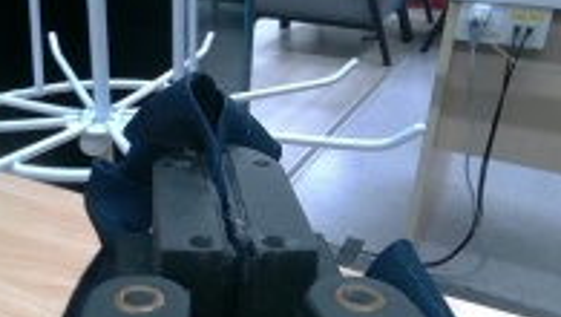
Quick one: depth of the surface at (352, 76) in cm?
about 315 cm
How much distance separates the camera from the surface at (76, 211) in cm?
about 54 cm
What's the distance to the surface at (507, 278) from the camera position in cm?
about 167 cm
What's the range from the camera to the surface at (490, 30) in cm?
about 140 cm
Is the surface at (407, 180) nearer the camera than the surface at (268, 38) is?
yes
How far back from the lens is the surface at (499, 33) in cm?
about 139 cm
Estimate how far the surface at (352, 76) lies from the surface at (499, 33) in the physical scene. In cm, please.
about 177 cm
